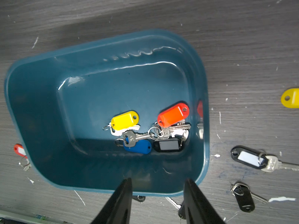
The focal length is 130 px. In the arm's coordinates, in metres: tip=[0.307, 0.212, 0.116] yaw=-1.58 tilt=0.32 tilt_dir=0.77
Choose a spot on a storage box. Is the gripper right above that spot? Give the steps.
Storage box: at (35, 116)
Where the gripper would land: (177, 132)
Offset right in the image: about -0.189 m
Offset up in the image: about 0.025 m
Image right, in the arm's axes = (cos(yaw), sin(yaw)) = (cos(-1.58), sin(-1.58)) = (-0.009, -1.000)
Image up, in the arm's axes = (-sin(yaw), cos(yaw)) = (1.000, -0.009)
Move = offset right * image right + offset up * image up = -0.189 * (-0.009, -1.000) + 0.025 * (1.000, -0.009) = (0.027, 0.189) m
New position = tip + move = (0.307, 0.212) + (0.027, 0.189) = (0.334, 0.401) m
Length of the move = sqrt(0.027^2 + 0.189^2) = 0.191 m
Lined up (within 0.02 m)? 0.191 >= 0.02, so no
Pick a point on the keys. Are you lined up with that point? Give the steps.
Keys: at (163, 132)
Where the gripper would land: (177, 132)
Offset right in the image: about -0.020 m
Offset up in the image: about -0.001 m
Image right, in the arm's axes = (cos(yaw), sin(yaw)) = (cos(-1.58), sin(-1.58)) = (-0.009, -1.000)
Image up, in the arm's axes = (-sin(yaw), cos(yaw)) = (1.000, -0.009)
Move = offset right * image right + offset up * image up = -0.020 * (-0.009, -1.000) + (-0.001) * (1.000, -0.009) = (-0.001, 0.020) m
New position = tip + move = (0.307, 0.212) + (-0.001, 0.020) = (0.306, 0.232) m
Length of the move = sqrt((-0.001)^2 + 0.020^2) = 0.02002 m
Lined up (within 0.02 m)? 0.02002 >= 0.02, so no
